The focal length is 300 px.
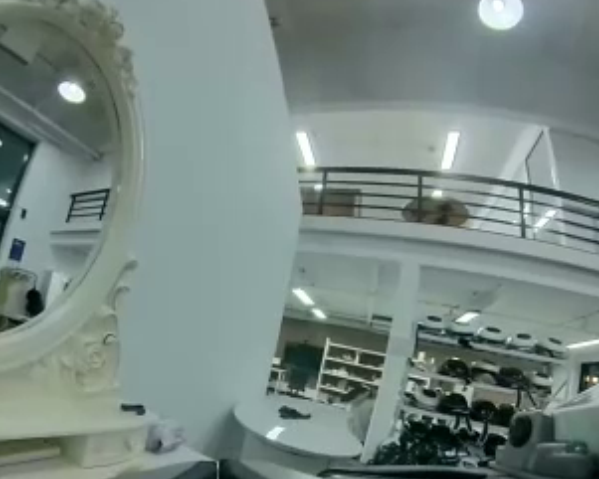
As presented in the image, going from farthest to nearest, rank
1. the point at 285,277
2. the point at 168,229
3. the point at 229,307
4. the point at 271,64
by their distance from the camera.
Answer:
the point at 285,277 > the point at 271,64 > the point at 229,307 > the point at 168,229

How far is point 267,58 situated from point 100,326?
55.71 inches

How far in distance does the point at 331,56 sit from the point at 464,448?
17.572 feet

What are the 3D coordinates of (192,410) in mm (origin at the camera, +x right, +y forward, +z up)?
(-353, 877, -586)

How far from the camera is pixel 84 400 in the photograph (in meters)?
0.439

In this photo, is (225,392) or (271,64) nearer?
(225,392)

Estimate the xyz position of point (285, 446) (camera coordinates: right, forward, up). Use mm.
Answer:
(-15, 900, -711)

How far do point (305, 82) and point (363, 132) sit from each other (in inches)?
46.75

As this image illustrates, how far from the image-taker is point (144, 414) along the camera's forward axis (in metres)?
0.487

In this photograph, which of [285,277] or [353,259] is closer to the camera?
[285,277]

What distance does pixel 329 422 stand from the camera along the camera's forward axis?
4.410ft

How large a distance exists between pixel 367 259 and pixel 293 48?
10.796ft

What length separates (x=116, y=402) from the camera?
494mm

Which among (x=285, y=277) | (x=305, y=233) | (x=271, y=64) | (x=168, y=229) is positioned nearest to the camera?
(x=168, y=229)

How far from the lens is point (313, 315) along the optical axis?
4902 mm

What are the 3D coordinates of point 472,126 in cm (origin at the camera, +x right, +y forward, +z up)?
(273.4, 476.4, 183.5)

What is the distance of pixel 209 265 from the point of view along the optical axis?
957 millimetres

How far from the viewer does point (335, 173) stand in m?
4.526

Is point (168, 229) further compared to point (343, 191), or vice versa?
point (343, 191)

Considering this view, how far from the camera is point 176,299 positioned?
2.552 ft

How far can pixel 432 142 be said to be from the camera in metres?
5.035

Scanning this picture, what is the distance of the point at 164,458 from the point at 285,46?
525.5cm

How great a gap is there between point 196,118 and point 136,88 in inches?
10.57
